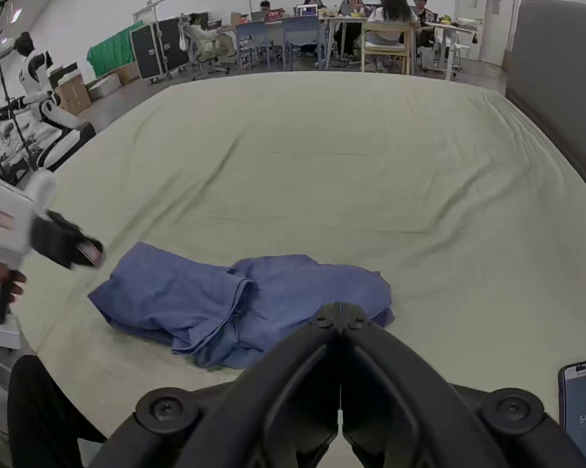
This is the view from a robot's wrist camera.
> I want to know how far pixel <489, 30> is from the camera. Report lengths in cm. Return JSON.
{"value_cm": 315.7}
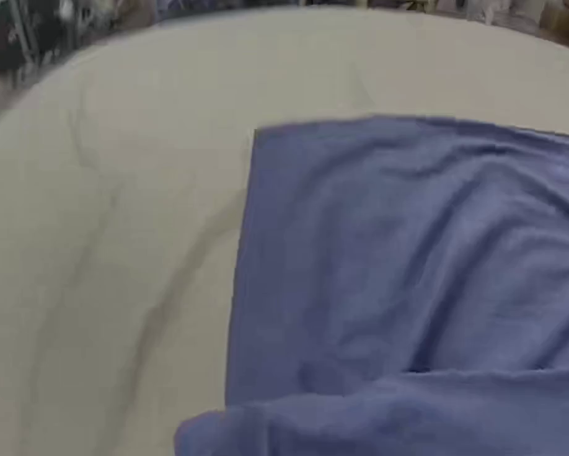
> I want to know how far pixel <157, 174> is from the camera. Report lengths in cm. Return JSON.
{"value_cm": 39.0}
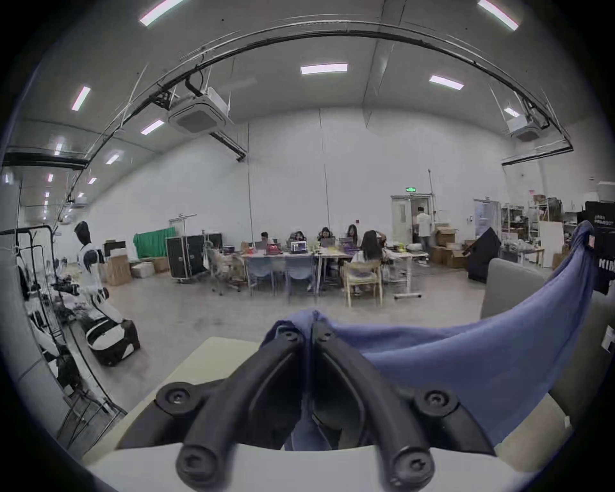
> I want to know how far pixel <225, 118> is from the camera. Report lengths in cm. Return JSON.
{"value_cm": 255.0}
